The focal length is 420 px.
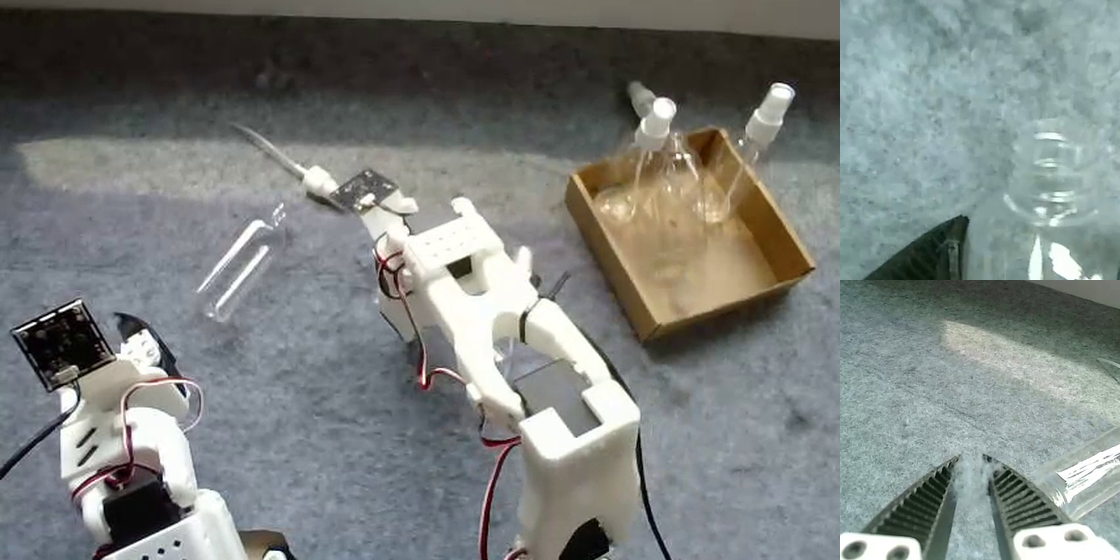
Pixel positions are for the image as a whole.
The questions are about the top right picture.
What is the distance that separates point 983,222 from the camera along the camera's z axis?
0.114 meters

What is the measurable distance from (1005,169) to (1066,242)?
2.5cm

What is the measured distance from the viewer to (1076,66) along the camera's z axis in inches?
4.09

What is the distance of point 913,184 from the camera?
12.0 centimetres

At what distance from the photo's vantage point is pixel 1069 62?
0.340 ft

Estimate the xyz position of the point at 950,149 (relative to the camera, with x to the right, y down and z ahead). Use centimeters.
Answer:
(-0.8, 0.3, 11.5)

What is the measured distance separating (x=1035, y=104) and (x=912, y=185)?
4.2 centimetres

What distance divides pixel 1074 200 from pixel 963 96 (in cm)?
3.9

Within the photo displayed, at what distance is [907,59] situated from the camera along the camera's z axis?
0.351ft

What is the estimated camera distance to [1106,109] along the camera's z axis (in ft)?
0.351

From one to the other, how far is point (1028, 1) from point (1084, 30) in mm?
15

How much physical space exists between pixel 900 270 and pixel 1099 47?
0.237 ft

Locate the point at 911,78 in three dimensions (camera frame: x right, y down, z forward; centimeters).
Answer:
(-1.7, -1.5, 10.9)

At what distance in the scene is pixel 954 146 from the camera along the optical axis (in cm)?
11.4

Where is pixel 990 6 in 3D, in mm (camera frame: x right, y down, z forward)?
(3, -31, 101)

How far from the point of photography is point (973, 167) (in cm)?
11.6

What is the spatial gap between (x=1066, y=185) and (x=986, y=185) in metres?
0.022

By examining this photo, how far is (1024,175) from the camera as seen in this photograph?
109 mm
